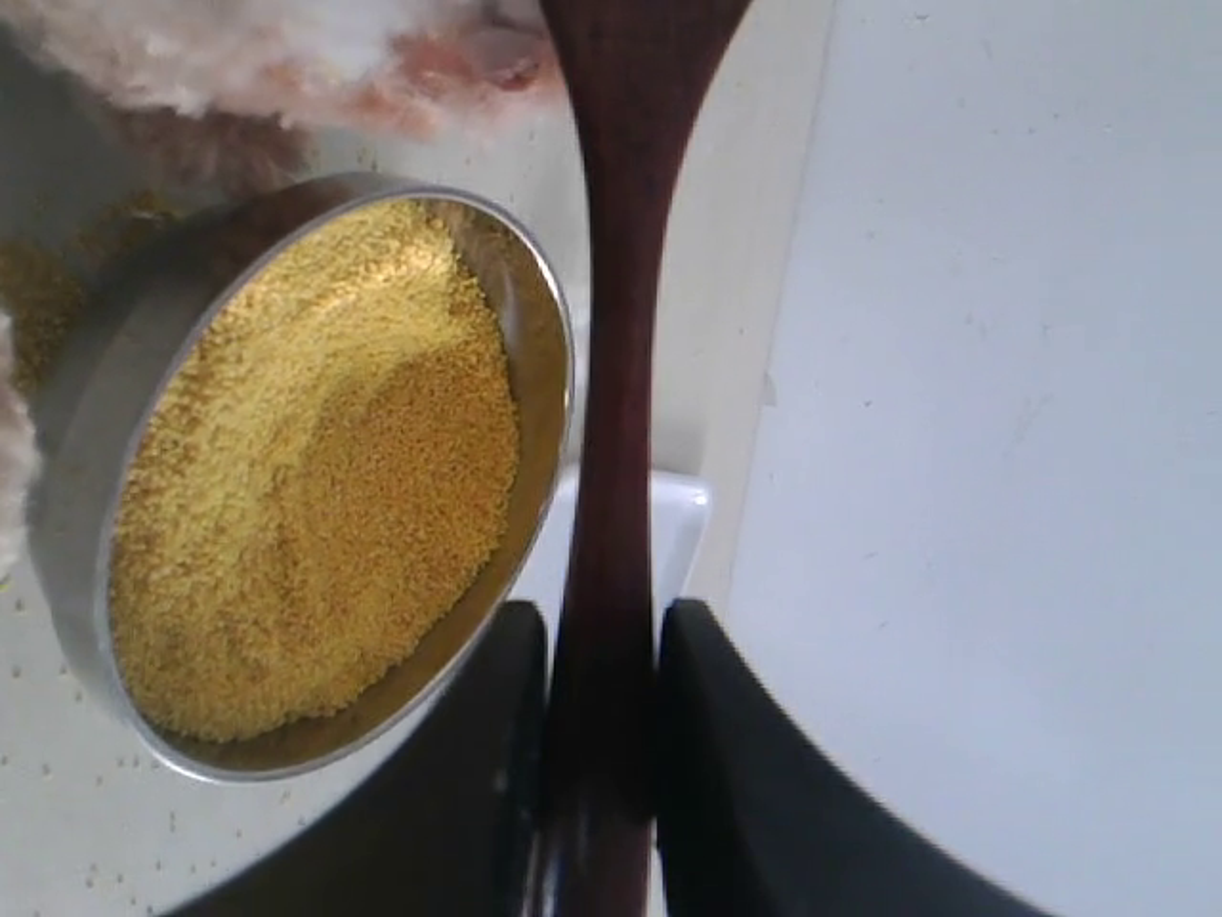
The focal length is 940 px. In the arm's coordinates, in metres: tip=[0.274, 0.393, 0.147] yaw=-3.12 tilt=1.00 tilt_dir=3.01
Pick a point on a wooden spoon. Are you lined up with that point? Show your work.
Wooden spoon: at (638, 58)
Spot straight below the gripper: (74, 421)
Error right in the image ≈ 0.019 m
Error up in the image ≈ 0.071 m
Image right, in the arm's axes = (cos(yaw), sin(yaw)) = (cos(-3.12), sin(-3.12)) = (-1.000, -0.022)
Image up, in the arm's axes = (-sin(yaw), cos(yaw)) = (0.022, -1.000)
Move = error right · image right + error up · image up = 0.019 · (-1.000, -0.022) + 0.071 · (0.022, -1.000) = (-0.017, -0.071) m
Target = tip + move = (0.274, 0.393) + (-0.017, -0.071) = (0.257, 0.322) m
Distance to move = √((-0.017)² + (-0.071)²) = 0.073 m
Lined up (within 0.02 m)? 0.073 ≥ 0.02, so no
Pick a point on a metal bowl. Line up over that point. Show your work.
Metal bowl: at (159, 297)
Spot straight below the gripper: (74, 421)
Error right in the image ≈ 0.014 m
Error up in the image ≈ 0.022 m
Image right, in the arm's axes = (cos(yaw), sin(yaw)) = (cos(-3.12), sin(-3.12)) = (-1.000, -0.022)
Image up, in the arm's axes = (-sin(yaw), cos(yaw)) = (0.022, -1.000)
Move = error right · image right + error up · image up = 0.014 · (-1.000, -0.022) + 0.022 · (0.022, -1.000) = (-0.014, -0.022) m
Target = tip + move = (0.274, 0.393) + (-0.014, -0.022) = (0.260, 0.371) m
Distance to move = √((-0.014)² + (-0.022)²) = 0.026 m
Lined up to begin with (within 0.02 m)? 0.026 ≥ 0.02, so no
